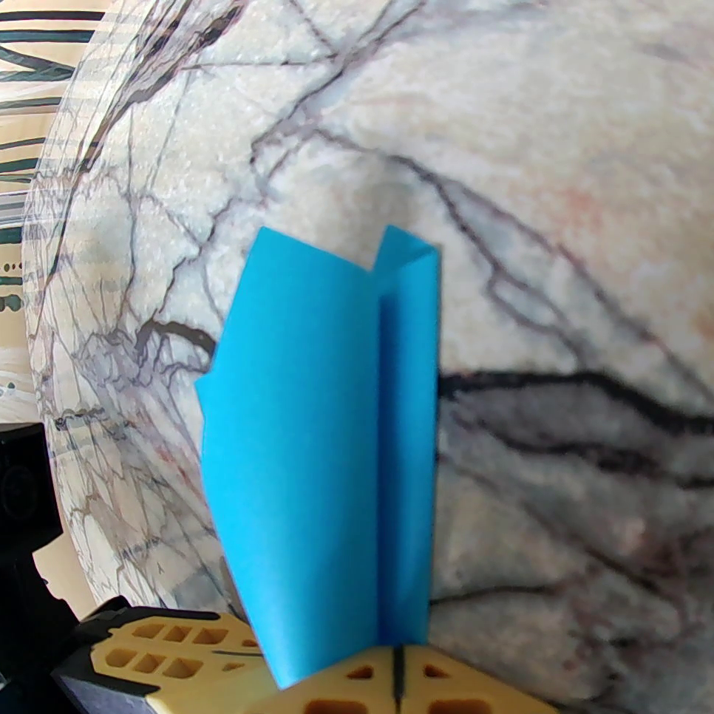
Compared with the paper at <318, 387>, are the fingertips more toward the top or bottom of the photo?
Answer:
The fingertips are closer to the bottom edge than the paper at <318, 387>.
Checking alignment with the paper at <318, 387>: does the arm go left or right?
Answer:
The paper at <318, 387>? left.
